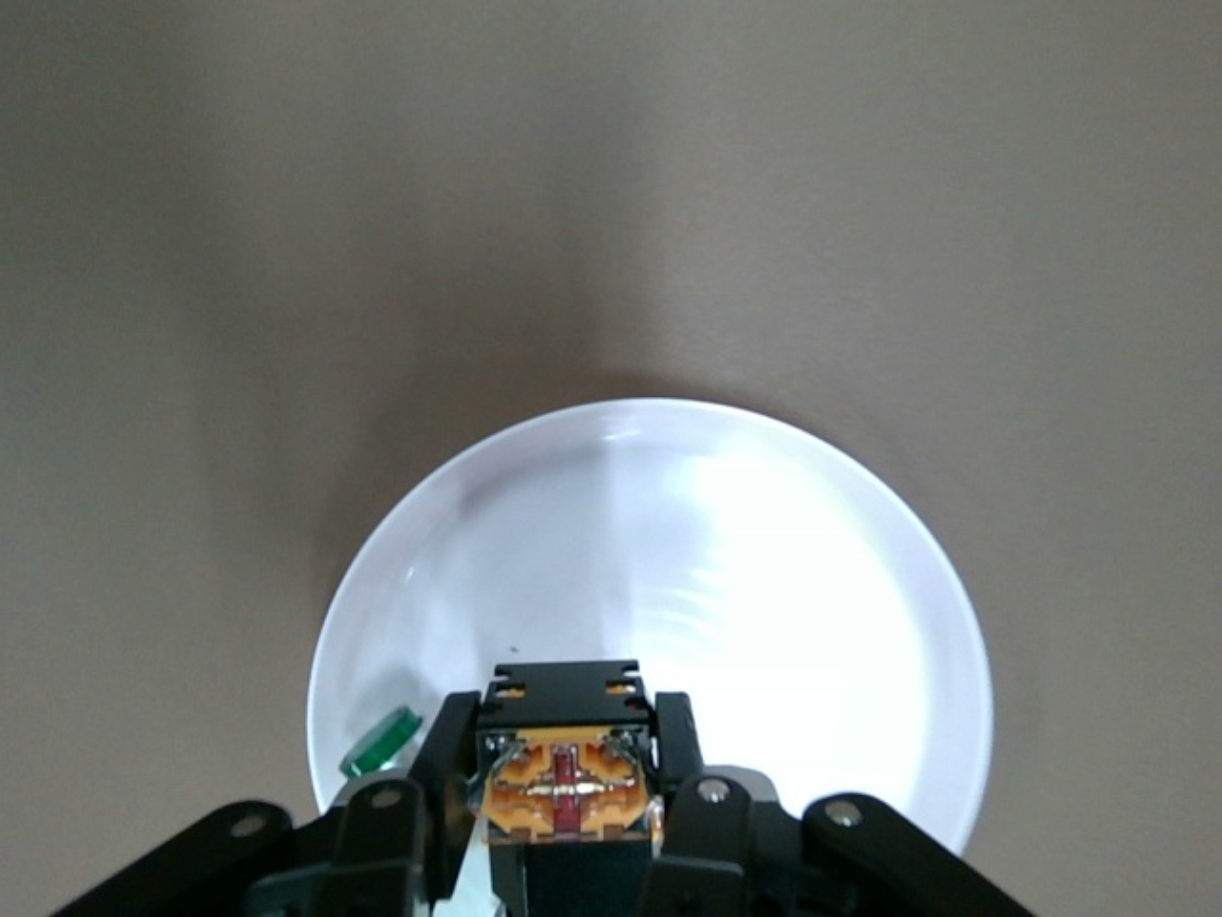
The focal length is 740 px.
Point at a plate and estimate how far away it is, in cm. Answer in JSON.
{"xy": [697, 539], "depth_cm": 20.5}
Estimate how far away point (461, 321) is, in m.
0.201
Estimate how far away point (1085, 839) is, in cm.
22.6
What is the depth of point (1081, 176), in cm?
19.9
